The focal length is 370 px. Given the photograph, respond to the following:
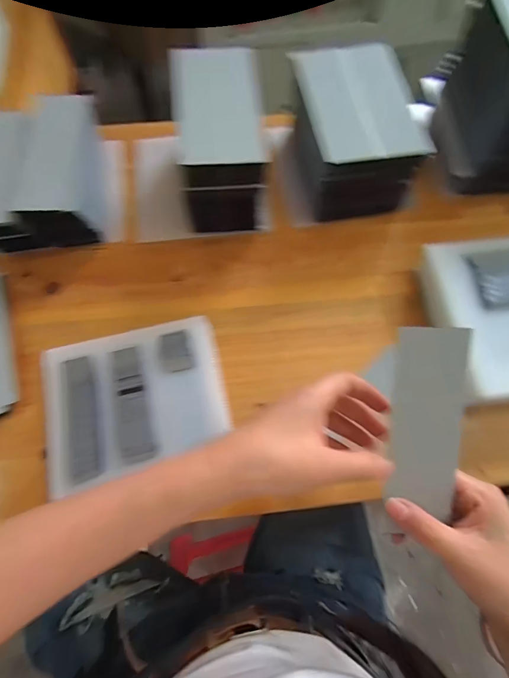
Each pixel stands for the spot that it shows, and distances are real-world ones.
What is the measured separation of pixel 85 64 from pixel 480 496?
1912 mm

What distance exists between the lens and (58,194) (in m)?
0.365

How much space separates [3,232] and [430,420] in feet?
1.428

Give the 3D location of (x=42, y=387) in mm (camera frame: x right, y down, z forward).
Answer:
(-207, 47, 357)

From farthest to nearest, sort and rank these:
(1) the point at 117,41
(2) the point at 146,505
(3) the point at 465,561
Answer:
1. (1) the point at 117,41
2. (3) the point at 465,561
3. (2) the point at 146,505

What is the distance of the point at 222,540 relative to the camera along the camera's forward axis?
967mm

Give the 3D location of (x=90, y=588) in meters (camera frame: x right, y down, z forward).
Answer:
(-0.232, 0.354, 0.519)

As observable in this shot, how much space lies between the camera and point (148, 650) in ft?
1.353

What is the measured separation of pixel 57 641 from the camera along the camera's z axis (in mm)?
478

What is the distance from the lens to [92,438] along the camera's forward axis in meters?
0.331

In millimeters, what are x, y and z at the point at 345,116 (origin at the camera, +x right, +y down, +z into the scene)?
(95, -233, 382)

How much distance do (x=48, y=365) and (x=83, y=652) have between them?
0.402 meters

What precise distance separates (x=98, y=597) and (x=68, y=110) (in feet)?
2.012

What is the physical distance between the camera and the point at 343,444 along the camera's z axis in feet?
1.005

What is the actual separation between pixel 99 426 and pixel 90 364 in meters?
0.062

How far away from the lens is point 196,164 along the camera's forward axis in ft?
1.154

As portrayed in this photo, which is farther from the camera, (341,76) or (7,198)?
(341,76)

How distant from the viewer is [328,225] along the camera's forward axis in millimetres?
444

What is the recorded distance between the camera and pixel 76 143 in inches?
14.86

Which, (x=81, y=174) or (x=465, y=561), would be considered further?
(x=81, y=174)

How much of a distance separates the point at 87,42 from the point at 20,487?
5.762 ft

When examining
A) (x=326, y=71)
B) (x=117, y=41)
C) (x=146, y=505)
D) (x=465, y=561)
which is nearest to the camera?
(x=146, y=505)
